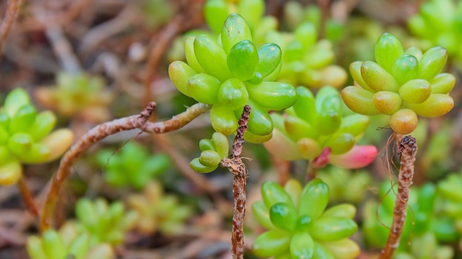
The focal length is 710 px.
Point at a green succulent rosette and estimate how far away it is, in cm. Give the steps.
Location: (234, 79)
Endpoints: (187, 38), (272, 121)
Size in pixels = sqrt((272 - 187)^2 + (121 - 38)^2) = 119 px
True size ≈ 3.5 cm
Distance from the camera = focal length * true size / size in pixels = 710 * 3.5 / 119 = 20.9 cm
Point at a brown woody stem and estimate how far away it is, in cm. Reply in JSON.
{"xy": [236, 217], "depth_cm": 20.3}
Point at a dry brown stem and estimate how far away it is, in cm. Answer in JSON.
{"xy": [385, 256], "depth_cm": 22.8}
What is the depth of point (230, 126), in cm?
20.2
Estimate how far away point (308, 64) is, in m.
0.280
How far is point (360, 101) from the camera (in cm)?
21.5
